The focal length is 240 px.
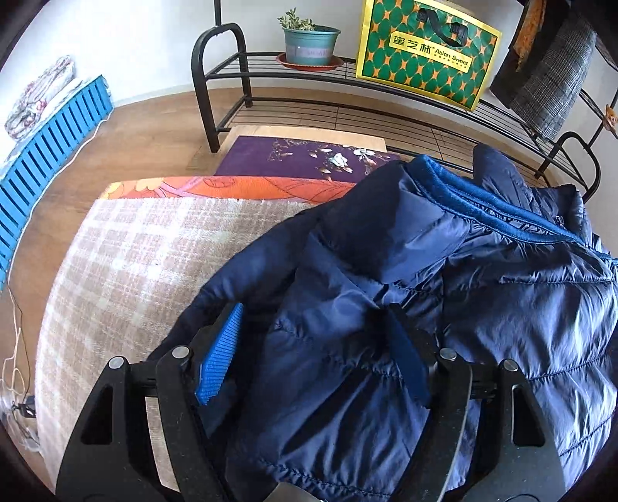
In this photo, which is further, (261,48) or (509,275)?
(261,48)

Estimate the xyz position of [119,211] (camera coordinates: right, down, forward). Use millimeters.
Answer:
(-206, -38, 197)

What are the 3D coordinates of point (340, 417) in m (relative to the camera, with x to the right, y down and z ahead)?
(0.014, 0.079, 0.089)

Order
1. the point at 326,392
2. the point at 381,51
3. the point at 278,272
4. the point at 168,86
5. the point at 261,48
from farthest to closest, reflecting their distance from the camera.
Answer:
the point at 168,86, the point at 261,48, the point at 381,51, the point at 278,272, the point at 326,392

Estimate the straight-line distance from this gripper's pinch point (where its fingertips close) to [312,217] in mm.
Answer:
54

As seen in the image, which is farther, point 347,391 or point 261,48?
point 261,48

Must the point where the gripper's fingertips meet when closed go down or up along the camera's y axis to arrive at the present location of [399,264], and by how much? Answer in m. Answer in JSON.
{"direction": "up", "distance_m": 0.026}

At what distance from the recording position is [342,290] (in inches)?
4.26

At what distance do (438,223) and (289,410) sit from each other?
0.111 m

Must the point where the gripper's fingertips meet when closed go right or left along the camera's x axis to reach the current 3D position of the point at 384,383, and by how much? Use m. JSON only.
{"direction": "right", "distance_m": 0.037}

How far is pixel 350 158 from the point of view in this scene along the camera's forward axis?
401 mm

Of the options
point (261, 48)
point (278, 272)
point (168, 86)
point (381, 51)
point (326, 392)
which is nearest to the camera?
point (326, 392)

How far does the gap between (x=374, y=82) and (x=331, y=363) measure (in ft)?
2.072

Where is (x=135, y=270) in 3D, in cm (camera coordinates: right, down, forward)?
(-14.6, 2.0, 16.1)

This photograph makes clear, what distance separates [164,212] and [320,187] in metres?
0.139

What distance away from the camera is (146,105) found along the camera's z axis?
2.933ft

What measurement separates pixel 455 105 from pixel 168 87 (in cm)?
127.6

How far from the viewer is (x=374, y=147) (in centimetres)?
51.9

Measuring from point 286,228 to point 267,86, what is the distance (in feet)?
3.435

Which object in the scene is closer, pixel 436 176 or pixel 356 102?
pixel 436 176

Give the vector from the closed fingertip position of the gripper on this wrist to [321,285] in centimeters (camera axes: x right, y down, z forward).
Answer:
(0.6, -1.6, -1.9)

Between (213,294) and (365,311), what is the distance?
3.16 inches

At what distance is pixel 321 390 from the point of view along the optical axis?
0.095 m

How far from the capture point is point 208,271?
6.03 inches

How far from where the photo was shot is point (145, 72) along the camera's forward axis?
0.765 meters

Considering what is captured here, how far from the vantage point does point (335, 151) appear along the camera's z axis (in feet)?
1.339

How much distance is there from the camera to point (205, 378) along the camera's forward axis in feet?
0.212
